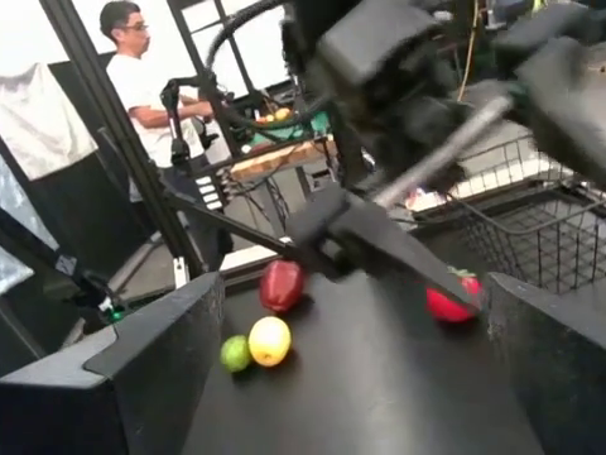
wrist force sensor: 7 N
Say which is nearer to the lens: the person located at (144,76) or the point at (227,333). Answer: The point at (227,333).
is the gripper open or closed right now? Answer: the gripper is open.
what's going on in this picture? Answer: a robot gripper is over a dark table with some fruit on it, while another blurry black robot arm reaches in and a man in a white t-shirt stands in the background.
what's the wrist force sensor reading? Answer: it's reading 7 N.
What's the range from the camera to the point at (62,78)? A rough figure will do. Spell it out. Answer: Three hundred twenty-five centimetres.
